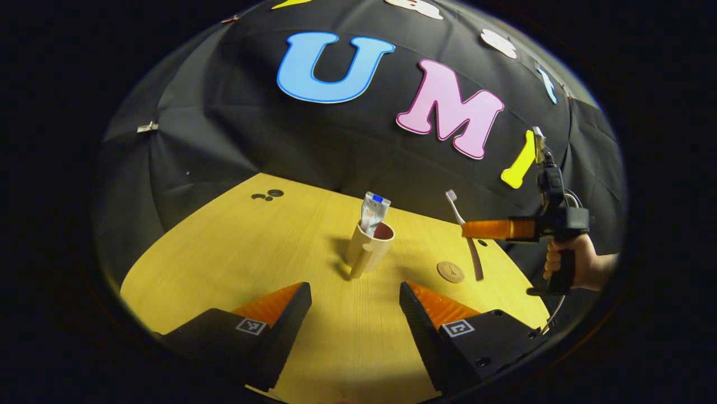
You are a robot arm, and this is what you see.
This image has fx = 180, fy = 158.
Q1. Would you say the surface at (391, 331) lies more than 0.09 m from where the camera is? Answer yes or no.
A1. Yes.

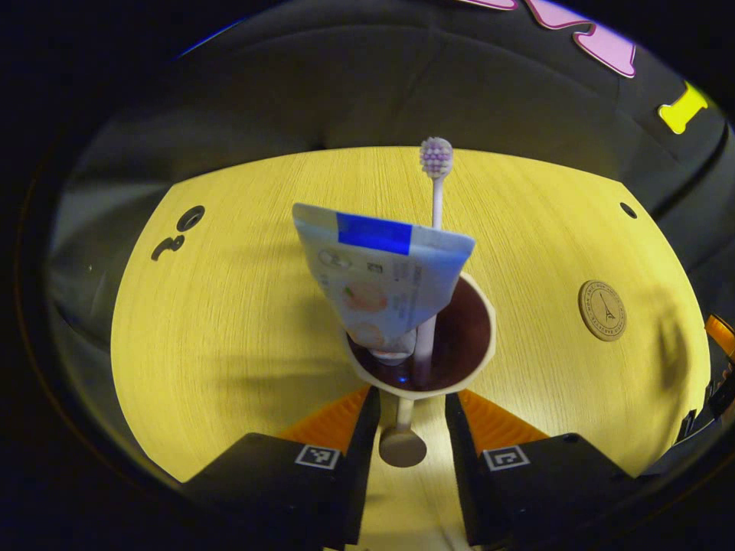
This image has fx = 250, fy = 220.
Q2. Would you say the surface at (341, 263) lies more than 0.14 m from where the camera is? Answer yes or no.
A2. No.

